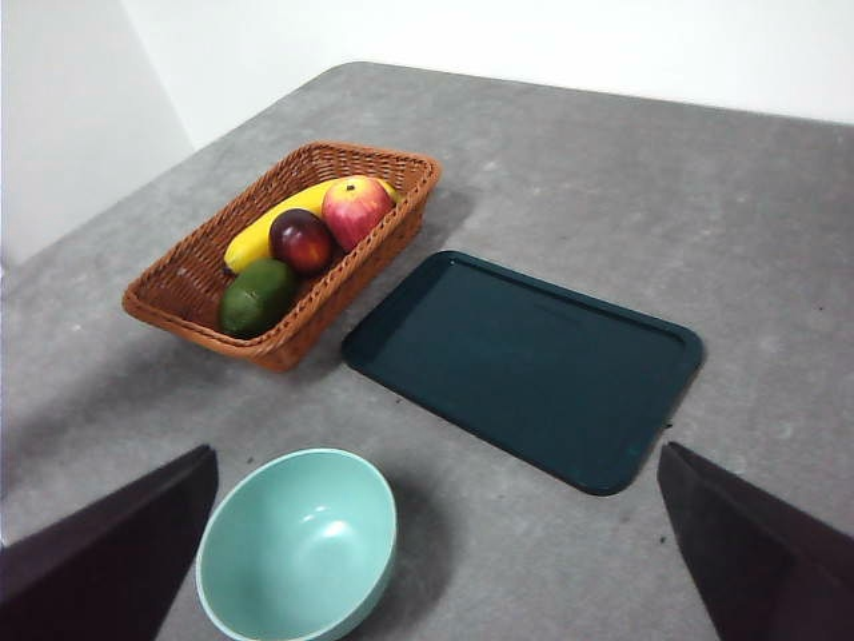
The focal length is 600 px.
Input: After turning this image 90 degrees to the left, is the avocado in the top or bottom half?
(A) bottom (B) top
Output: (A) bottom
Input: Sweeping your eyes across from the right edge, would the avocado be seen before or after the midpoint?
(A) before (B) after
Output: (B) after
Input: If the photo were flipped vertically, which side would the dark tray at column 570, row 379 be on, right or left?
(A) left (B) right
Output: (B) right
